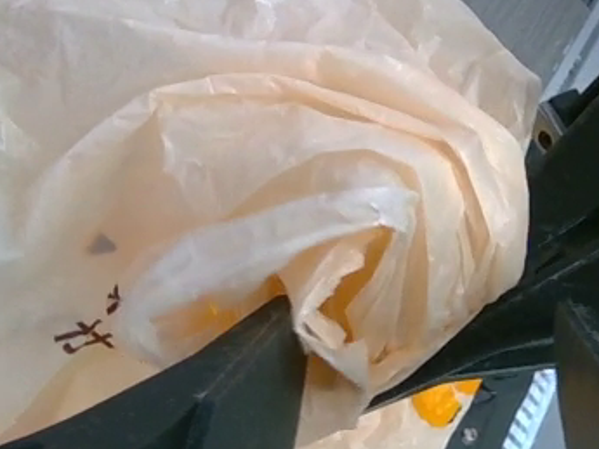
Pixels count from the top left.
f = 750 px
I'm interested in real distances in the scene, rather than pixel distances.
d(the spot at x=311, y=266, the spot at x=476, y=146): 1.7 inches
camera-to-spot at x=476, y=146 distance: 6.1 inches
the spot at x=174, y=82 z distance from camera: 6.5 inches
